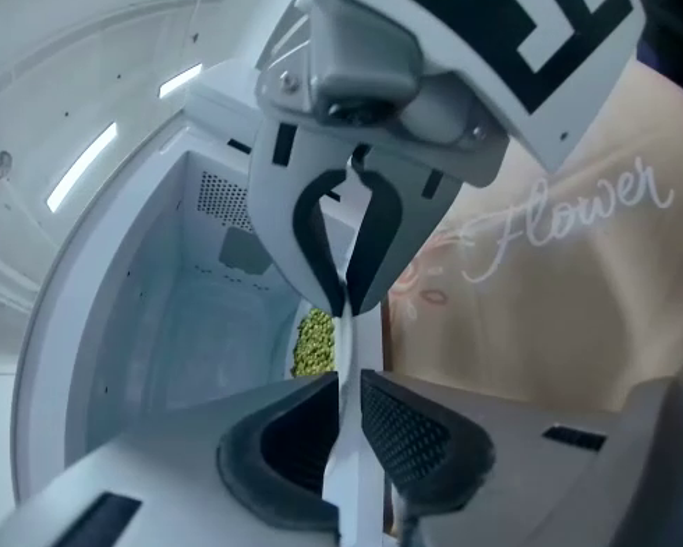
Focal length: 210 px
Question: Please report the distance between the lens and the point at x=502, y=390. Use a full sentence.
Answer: From the lens, the point at x=502, y=390 is about 0.108 metres away.

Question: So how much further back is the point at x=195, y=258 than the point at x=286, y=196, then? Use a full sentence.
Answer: The additional distance from the camera to the point at x=195, y=258, beyond the point at x=286, y=196, is 0.185 metres.

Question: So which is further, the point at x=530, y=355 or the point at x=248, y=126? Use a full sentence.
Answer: Of the pair the point at x=530, y=355 and the point at x=248, y=126, the one farther out is the point at x=248, y=126.

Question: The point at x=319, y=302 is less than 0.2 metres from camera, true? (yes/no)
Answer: yes

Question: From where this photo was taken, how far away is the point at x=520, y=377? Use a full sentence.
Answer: The range from the camera to the point at x=520, y=377 is 0.102 metres.

